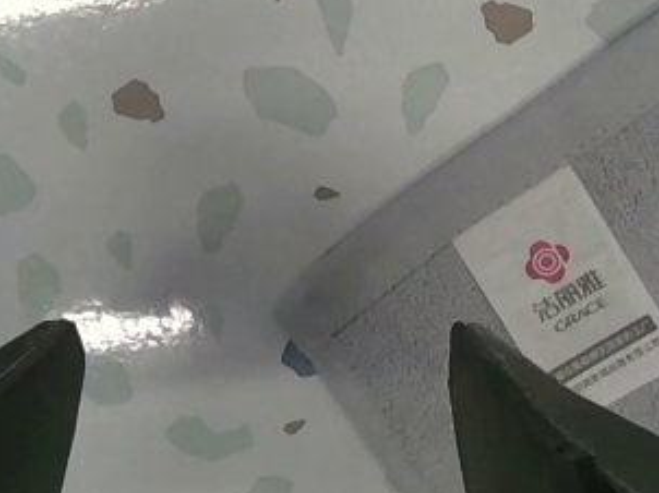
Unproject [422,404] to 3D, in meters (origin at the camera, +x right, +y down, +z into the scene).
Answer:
(0.021, 0.036, 0.198)

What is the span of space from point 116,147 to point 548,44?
9.3 cm

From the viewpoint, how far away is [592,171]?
184mm

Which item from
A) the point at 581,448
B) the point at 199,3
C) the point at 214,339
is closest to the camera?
the point at 581,448

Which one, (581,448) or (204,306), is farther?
(204,306)

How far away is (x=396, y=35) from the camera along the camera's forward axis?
6.88 inches

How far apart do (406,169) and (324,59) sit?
29 millimetres

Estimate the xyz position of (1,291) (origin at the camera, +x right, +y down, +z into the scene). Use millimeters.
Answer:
(-73, 10, 187)

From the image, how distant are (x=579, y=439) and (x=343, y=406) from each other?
0.108 m

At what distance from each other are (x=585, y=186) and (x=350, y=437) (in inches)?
3.07

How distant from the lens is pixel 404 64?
0.579ft

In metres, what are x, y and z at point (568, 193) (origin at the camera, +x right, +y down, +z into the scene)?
(0.052, -0.012, 0.185)

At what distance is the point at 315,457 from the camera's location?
0.201m

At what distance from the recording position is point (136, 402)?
19.6 centimetres

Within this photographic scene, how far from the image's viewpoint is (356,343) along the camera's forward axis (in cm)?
19.4

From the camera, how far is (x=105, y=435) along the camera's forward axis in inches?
7.79

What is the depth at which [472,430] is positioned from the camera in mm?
134

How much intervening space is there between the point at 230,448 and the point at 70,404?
6.4cm

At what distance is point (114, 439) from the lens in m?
0.198

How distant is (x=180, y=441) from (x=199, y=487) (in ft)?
0.041

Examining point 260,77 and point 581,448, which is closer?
point 581,448

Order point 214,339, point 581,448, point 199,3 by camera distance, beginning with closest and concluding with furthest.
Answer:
point 581,448, point 199,3, point 214,339
